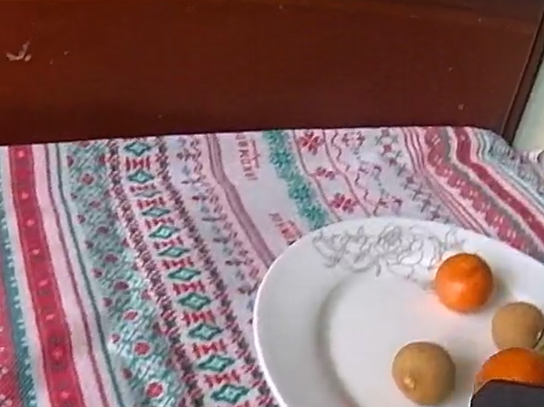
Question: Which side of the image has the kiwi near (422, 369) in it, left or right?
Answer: Right.

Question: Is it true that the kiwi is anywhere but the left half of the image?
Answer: Yes.

